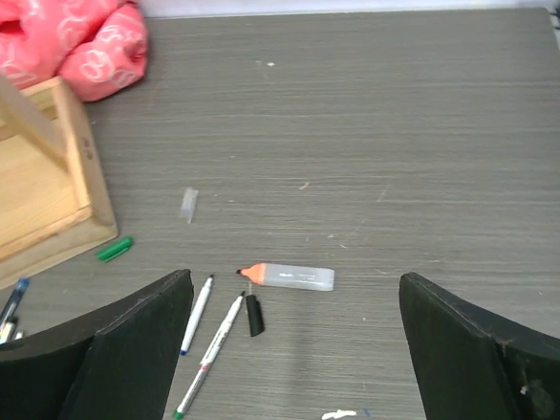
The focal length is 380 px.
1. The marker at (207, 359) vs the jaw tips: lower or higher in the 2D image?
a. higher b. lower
b
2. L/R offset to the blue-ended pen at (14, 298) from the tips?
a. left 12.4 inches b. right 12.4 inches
a
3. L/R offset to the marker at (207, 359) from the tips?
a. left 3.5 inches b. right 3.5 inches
a
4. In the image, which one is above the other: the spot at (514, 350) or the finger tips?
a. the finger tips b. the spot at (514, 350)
a
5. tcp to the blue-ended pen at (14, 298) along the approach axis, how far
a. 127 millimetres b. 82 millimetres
a
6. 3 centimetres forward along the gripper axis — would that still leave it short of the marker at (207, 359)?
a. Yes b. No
a
